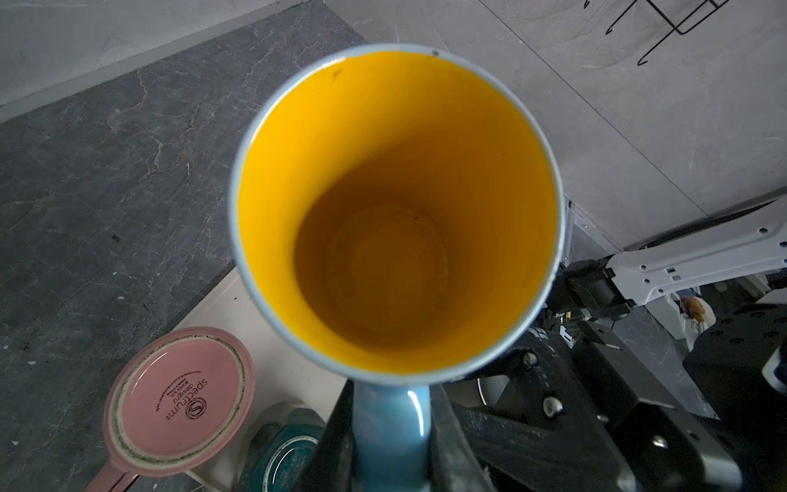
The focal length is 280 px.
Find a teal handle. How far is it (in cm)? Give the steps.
Pixel: (392, 411)
Opposite edges: (354, 436), (428, 440)
Span in pixels = sqrt((428 - 354)**2 + (440 - 436)**2) = 74 px
True span ~ 1.6 cm
Distance = focal length * true span / span in pixels = 280 * 1.6 / 74 = 6.1 cm
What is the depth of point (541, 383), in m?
0.116
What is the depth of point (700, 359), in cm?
16.1
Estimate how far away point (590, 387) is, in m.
0.117
